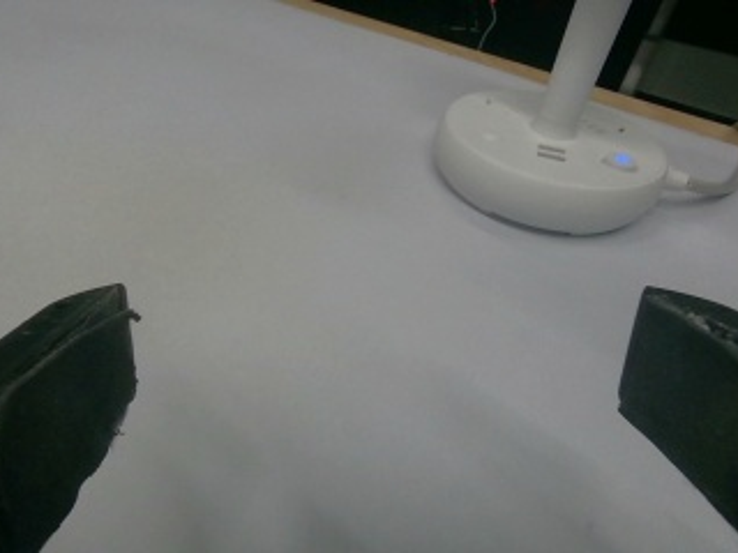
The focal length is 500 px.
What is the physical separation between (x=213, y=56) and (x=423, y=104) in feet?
0.560

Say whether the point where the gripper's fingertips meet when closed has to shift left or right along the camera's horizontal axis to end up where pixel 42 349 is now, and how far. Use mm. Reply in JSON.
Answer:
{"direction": "left", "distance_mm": 42}

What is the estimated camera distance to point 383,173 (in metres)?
0.280

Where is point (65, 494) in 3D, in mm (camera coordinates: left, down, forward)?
(41, 30, 64)

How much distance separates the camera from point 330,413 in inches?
6.39

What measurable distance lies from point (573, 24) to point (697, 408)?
0.714ft

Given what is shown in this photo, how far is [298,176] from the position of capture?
0.267 m

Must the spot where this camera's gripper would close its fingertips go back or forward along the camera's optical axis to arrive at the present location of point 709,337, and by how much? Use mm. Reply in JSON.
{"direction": "back", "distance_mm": 36}

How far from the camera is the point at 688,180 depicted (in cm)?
27.3

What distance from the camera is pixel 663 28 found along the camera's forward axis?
1448 mm

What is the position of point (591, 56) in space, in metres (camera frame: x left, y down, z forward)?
(-0.103, -0.103, 0.242)

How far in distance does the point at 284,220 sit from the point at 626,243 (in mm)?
167

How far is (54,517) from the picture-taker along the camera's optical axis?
0.062 m

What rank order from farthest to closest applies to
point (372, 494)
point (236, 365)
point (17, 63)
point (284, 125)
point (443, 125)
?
point (17, 63)
point (284, 125)
point (443, 125)
point (236, 365)
point (372, 494)

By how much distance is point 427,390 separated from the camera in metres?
0.175

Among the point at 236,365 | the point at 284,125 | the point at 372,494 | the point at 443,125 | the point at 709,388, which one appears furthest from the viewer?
the point at 284,125

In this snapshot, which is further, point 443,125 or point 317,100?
point 317,100

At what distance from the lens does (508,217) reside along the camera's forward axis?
25.1cm

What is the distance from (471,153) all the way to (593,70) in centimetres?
6.7

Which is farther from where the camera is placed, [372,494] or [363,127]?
[363,127]

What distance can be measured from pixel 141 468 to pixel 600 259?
213 millimetres

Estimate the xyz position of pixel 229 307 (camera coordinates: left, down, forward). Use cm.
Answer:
(5.4, 1.2, 19.0)

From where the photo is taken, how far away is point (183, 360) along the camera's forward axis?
0.555ft

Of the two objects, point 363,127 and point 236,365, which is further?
point 363,127

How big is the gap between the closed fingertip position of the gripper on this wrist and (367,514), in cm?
6.6

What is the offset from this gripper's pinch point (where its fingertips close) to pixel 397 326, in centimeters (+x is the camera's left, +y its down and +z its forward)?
(-1.2, 1.3, 8.3)
